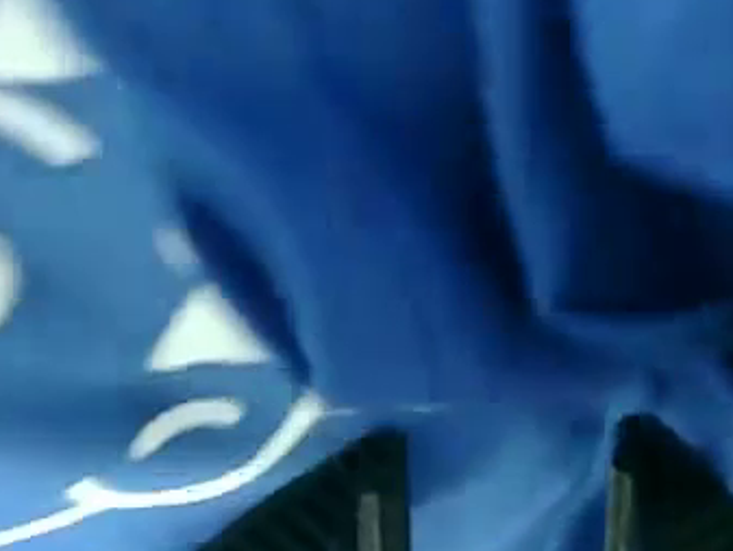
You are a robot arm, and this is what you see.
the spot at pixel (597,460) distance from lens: 12 cm
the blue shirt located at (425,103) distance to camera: 10 cm
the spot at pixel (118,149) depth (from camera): 10 cm
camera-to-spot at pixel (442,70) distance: 10 cm
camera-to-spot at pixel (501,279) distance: 11 cm
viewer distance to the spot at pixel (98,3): 9 cm
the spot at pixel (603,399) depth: 12 cm
